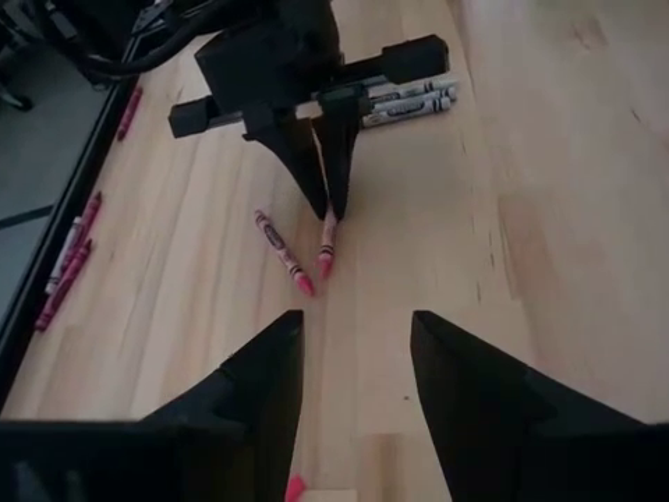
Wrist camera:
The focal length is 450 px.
How far are the tips of the gripper jaws from the red-pink crayon at pixel x=298, y=276?

Around 194mm, I'd say.

How much must you move, and which ways, to put your fingers on the silver-grey crayon at pixel x=423, y=109?

About 63mm right, 43mm up and 259mm forward.

